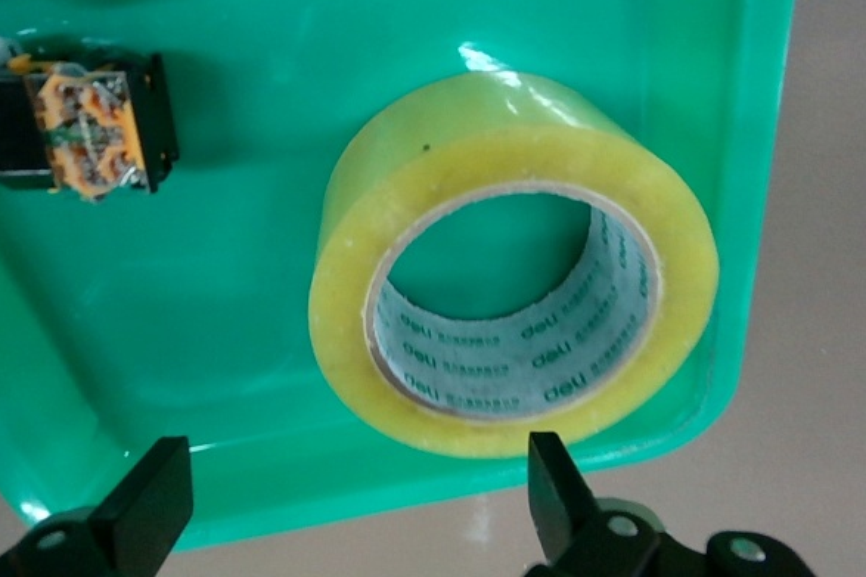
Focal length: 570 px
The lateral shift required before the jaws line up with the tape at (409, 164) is 13 mm to the right.
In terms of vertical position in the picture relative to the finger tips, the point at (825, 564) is further down.
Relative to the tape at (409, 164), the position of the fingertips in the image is lower.
